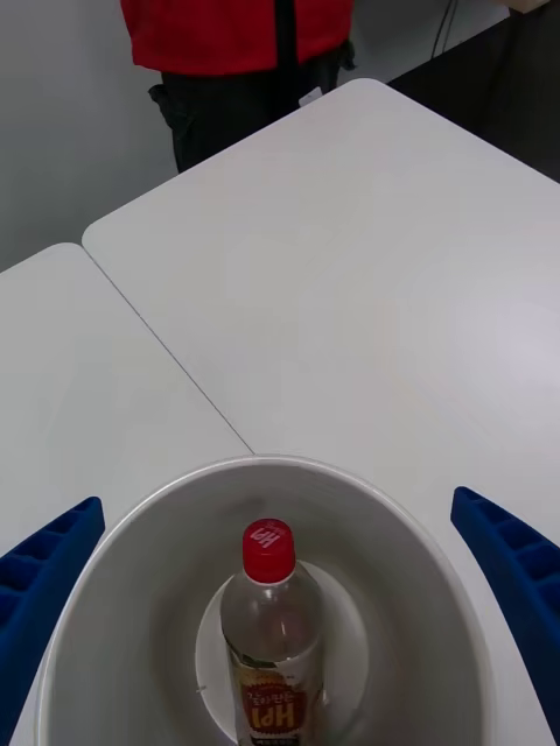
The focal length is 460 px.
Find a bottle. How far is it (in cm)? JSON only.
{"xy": [273, 620], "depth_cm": 25.9}
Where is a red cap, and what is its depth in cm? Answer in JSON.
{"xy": [267, 550], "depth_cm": 25.5}
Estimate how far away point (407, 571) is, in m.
0.26
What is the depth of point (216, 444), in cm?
50.3
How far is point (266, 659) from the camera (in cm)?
25.5
